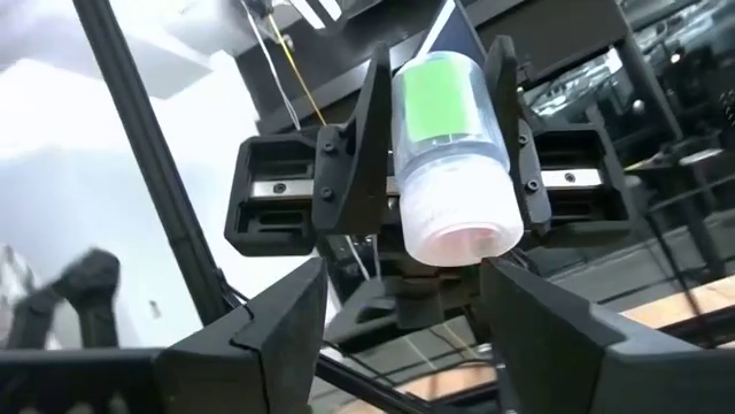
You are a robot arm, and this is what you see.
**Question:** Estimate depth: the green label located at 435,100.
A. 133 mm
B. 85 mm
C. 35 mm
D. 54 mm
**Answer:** A. 133 mm

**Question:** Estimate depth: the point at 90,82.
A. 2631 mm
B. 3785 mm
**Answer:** A. 2631 mm

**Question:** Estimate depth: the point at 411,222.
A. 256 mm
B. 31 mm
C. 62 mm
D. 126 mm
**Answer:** D. 126 mm

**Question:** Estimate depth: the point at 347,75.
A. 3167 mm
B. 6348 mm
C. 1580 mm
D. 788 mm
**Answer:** A. 3167 mm

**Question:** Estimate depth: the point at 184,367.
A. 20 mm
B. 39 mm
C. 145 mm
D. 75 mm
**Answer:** B. 39 mm

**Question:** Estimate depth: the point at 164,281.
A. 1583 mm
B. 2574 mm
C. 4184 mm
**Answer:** B. 2574 mm

